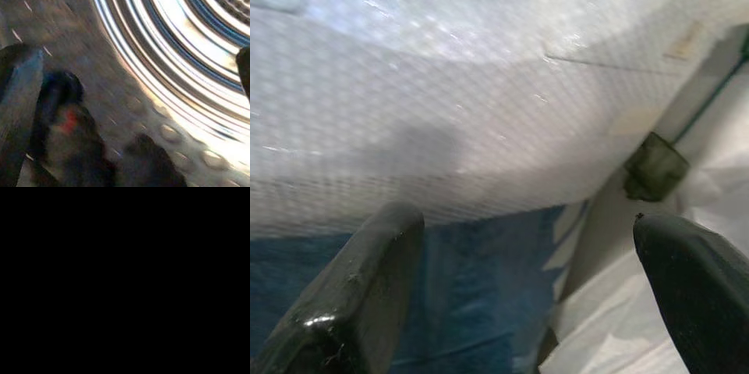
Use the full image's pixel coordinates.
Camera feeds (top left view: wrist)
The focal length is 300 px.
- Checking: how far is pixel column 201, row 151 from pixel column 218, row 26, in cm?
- 19.0 centimeters
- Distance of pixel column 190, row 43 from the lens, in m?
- 0.457 meters
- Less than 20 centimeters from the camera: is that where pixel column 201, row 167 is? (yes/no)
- no
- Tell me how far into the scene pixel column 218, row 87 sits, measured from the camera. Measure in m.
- 0.443 meters
